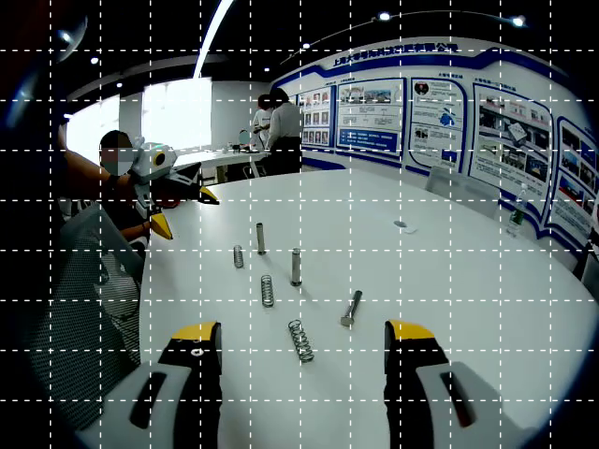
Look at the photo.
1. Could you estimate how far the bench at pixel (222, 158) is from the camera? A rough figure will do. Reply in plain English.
The picture puts the bench at pixel (222, 158) at a depth of 1978 mm.
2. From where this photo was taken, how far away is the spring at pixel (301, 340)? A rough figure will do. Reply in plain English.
The camera sees the spring at pixel (301, 340) at a depth of 197 mm.
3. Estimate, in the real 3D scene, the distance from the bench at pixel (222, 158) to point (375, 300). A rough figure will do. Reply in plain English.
The vector from the bench at pixel (222, 158) to point (375, 300) has a length of 2192 mm.
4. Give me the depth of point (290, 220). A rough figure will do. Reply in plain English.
Point (290, 220) appears at a camera distance of 484 mm.
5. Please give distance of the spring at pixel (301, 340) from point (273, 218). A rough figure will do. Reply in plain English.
The segment joining the spring at pixel (301, 340) and point (273, 218) has a length of 343 mm.
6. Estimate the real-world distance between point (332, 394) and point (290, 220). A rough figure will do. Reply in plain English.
The 3D distance between point (332, 394) and point (290, 220) comes to 394 mm.
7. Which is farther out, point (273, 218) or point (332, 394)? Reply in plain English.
Of point (273, 218) and point (332, 394), the camera is farther from point (273, 218).
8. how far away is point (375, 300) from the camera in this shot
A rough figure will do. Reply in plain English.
Judging by eye, point (375, 300) is 254 mm from the camera.
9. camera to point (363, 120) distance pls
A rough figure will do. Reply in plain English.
Looking through the camera, point (363, 120) is about 2252 mm away.
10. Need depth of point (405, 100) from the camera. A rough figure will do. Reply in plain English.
The distance from the camera to point (405, 100) is 1642 mm.
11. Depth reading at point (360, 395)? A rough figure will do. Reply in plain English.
The picture puts point (360, 395) at a depth of 136 mm.
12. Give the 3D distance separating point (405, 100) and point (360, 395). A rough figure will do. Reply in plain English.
The 3D distance between point (405, 100) and point (360, 395) comes to 2475 mm.
